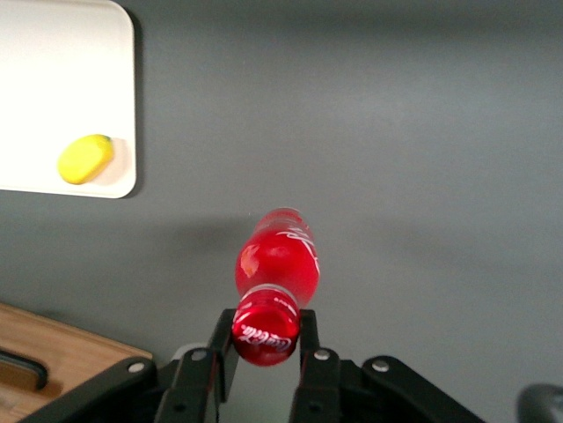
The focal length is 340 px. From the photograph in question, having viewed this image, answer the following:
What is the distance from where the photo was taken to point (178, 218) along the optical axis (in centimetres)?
51.7

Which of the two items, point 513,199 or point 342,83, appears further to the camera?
point 513,199

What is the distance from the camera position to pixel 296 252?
194 mm

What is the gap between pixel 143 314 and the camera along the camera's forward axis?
552mm

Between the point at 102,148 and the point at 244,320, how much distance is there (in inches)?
16.73

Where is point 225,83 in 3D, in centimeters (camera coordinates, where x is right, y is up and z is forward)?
(-8.4, 18.1, 47.5)

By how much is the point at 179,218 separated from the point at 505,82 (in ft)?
1.677

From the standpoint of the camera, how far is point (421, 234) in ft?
1.708

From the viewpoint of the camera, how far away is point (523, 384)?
577 millimetres

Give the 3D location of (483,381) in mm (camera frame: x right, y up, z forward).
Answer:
(340, -290, 576)

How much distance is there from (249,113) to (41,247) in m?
0.389

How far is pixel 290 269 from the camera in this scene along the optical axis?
18.7 cm

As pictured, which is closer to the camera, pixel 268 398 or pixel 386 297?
pixel 386 297

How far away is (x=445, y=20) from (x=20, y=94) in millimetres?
603

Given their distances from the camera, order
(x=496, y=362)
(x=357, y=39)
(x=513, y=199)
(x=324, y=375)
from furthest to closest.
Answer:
(x=496, y=362), (x=513, y=199), (x=357, y=39), (x=324, y=375)

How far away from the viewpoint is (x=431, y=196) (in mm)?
508

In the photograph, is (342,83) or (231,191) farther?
(231,191)

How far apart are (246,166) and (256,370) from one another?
34.5 centimetres

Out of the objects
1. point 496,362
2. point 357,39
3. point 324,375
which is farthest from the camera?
point 496,362

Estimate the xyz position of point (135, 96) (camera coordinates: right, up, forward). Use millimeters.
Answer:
(-215, 164, 480)

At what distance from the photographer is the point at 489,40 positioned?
462 millimetres

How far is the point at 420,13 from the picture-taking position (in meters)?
0.455

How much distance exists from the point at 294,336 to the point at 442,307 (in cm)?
49.5
